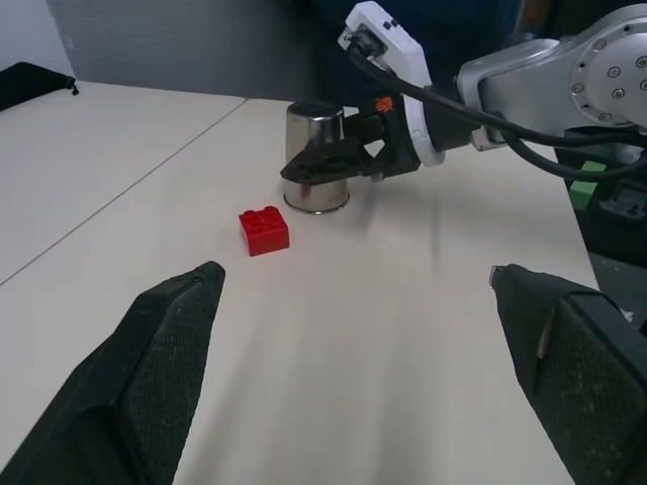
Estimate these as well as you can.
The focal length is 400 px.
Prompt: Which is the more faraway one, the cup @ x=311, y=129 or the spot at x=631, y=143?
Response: The cup @ x=311, y=129.

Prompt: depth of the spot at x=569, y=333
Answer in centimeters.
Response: 7.0 cm.

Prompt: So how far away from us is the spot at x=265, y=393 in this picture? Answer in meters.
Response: 0.202 m.

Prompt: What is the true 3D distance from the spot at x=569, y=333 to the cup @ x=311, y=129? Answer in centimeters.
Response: 25.4 cm.

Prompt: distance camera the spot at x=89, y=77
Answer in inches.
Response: 27.1 in.

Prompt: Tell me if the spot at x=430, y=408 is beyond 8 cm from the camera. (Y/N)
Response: Y.

